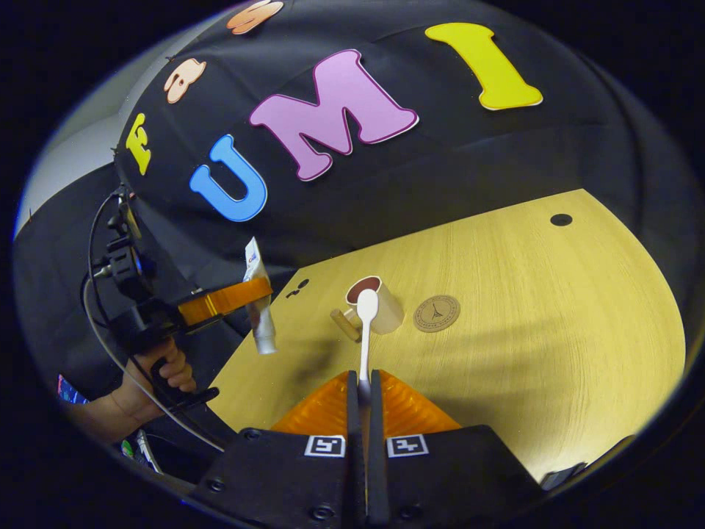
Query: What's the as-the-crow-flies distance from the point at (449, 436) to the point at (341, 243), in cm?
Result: 76.5 cm
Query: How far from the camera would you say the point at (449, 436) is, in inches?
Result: 2.2 in
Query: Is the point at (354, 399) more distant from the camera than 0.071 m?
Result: Yep
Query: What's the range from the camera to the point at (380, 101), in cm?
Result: 40.9 cm
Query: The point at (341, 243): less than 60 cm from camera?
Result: Nope
